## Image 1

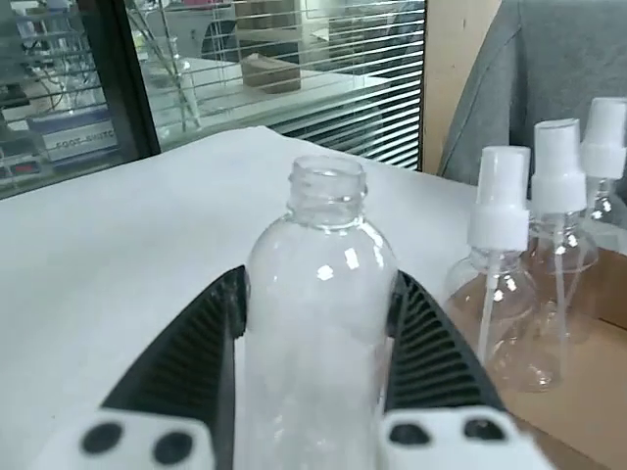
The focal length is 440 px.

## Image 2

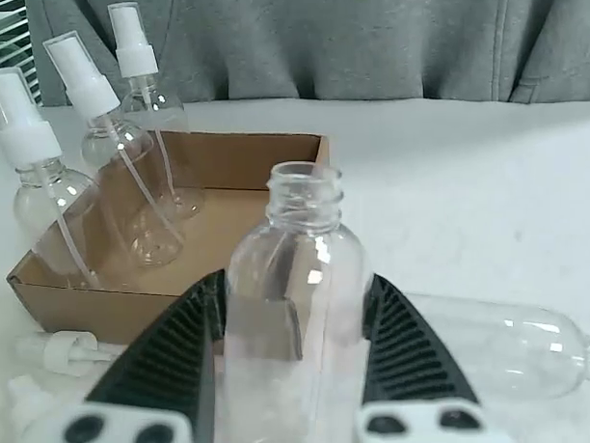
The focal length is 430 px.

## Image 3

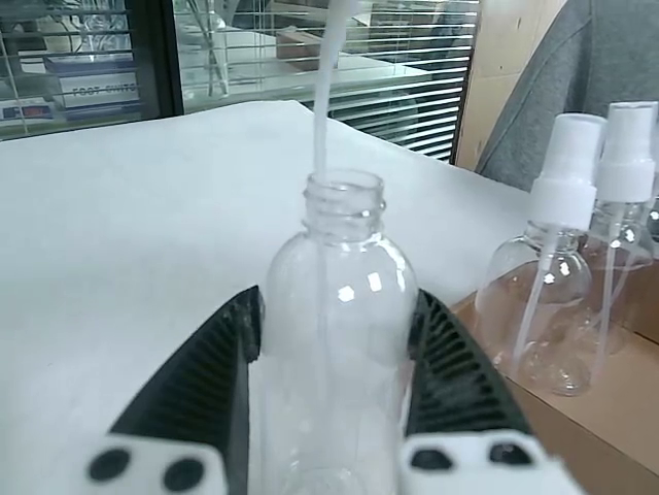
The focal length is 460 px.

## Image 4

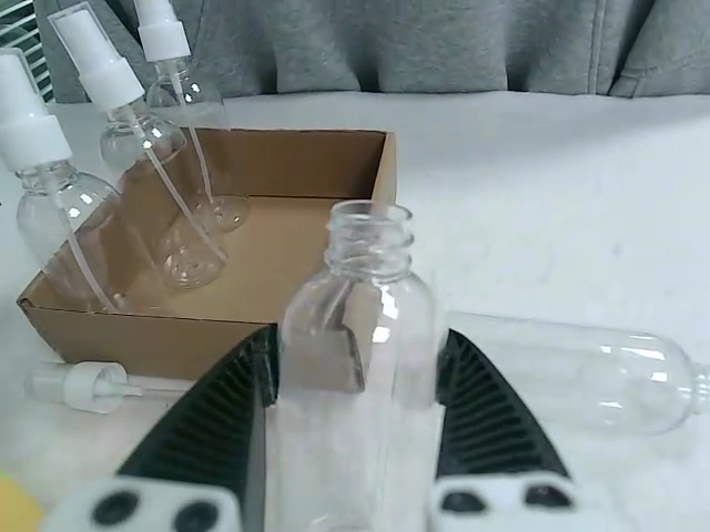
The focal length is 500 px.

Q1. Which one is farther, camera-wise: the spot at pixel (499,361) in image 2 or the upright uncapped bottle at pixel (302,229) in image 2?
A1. The spot at pixel (499,361) in image 2.

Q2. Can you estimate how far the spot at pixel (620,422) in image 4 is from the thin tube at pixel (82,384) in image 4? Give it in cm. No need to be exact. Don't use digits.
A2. Twenty-six centimetres.

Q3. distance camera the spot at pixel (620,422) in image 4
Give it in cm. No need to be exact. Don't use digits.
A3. Twenty-three centimetres.

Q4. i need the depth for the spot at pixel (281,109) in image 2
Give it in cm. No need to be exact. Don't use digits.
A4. Forty-nine centimetres.

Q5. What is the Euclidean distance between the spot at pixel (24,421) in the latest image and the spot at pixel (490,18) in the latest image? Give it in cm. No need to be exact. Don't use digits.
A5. Forty-two centimetres.

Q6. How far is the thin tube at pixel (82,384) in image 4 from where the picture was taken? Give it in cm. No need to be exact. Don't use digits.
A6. Twenty-four centimetres.

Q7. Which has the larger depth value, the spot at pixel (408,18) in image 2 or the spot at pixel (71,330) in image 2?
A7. The spot at pixel (408,18) in image 2.

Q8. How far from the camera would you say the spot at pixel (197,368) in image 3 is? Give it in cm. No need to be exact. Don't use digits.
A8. Ten centimetres.

